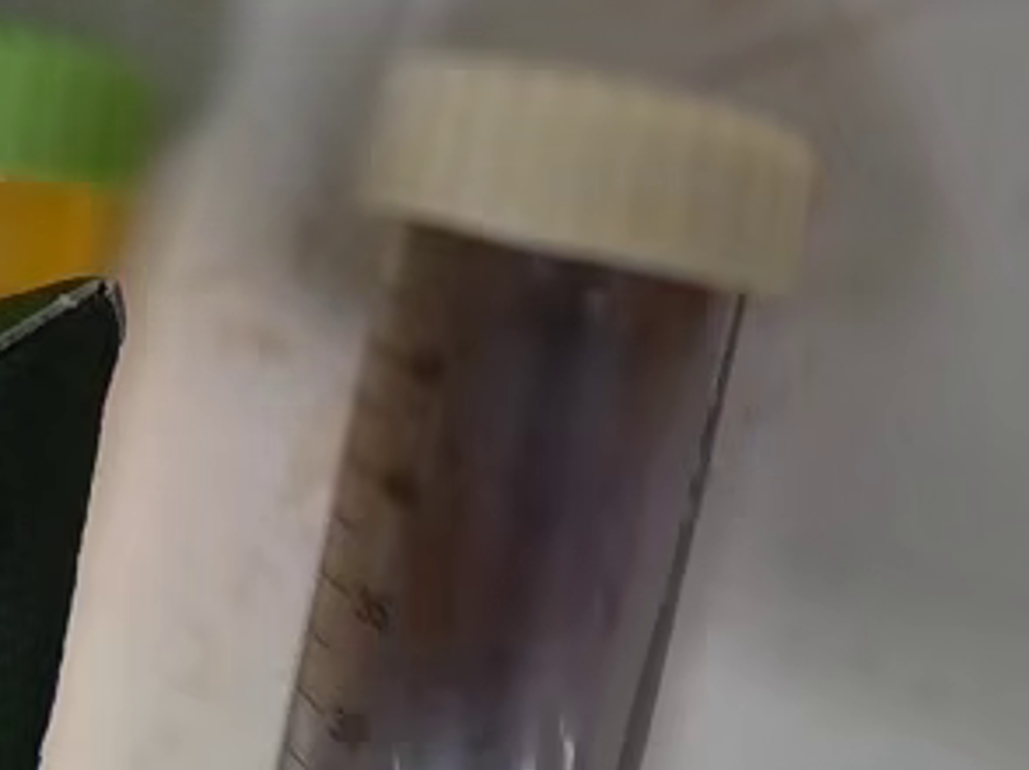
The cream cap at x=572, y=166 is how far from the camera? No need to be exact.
Roughly 10 cm.
